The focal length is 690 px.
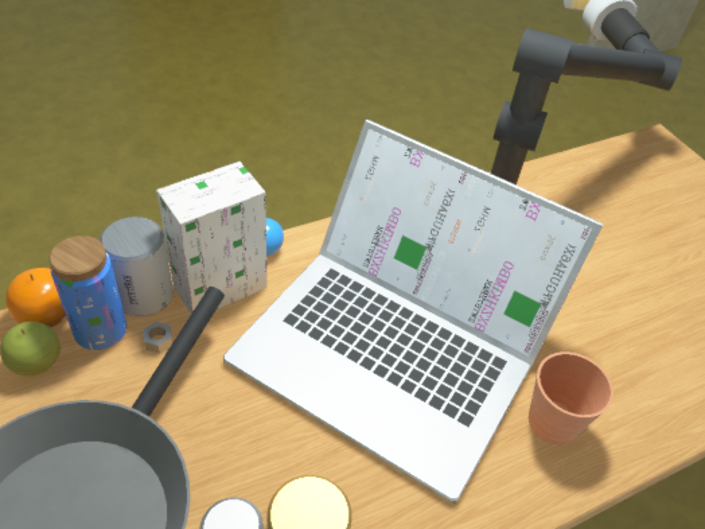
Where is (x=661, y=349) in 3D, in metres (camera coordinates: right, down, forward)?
(0.405, 0.111, 0.909)

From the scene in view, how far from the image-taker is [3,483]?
0.718 meters

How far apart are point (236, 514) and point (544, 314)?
0.443m

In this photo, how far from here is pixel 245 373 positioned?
0.822m

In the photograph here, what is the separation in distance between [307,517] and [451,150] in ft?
6.933

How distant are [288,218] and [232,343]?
1483mm

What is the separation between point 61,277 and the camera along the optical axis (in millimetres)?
743

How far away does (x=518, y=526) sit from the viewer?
2.408ft

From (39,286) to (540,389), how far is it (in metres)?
0.584

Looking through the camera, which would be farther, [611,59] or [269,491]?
[611,59]

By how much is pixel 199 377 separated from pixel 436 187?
1.212 feet

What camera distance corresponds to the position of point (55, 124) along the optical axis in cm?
255.7

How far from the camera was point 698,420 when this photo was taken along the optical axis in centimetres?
84.0

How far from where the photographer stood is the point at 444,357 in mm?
857

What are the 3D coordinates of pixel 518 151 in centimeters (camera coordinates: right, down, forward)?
(22.3, -15.1, 92.8)

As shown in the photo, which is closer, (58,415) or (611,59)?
(58,415)

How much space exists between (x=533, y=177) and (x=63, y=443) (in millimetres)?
789

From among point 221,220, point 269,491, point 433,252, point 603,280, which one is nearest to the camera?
point 269,491

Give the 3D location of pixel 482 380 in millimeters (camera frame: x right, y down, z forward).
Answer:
(157, 140, 839)

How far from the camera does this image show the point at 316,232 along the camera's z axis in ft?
3.294

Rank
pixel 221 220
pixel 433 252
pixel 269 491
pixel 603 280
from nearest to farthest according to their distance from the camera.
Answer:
pixel 269 491, pixel 221 220, pixel 433 252, pixel 603 280

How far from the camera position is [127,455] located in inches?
29.48
